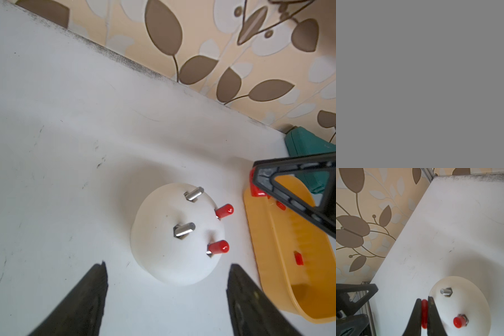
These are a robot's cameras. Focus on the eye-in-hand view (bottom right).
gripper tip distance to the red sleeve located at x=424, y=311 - 2.1 cm
